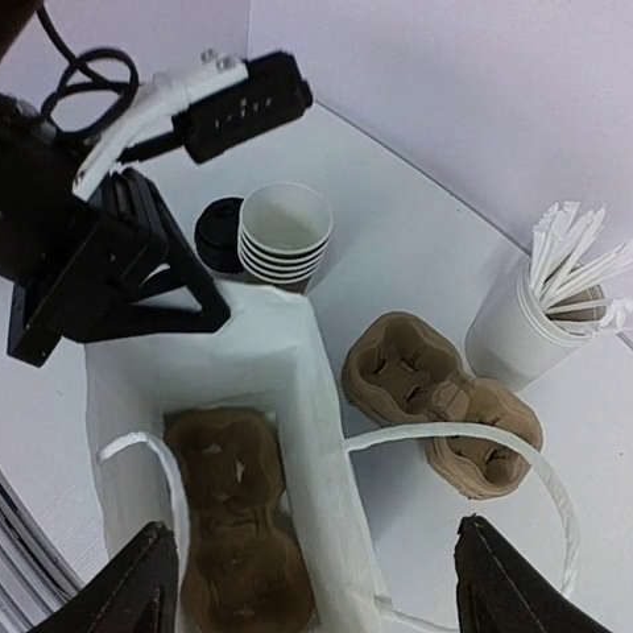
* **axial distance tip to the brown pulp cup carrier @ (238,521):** 17.3 cm.
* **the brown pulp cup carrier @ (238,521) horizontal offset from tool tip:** Left 6.4 cm.
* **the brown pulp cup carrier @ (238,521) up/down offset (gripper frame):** Down 21.4 cm.
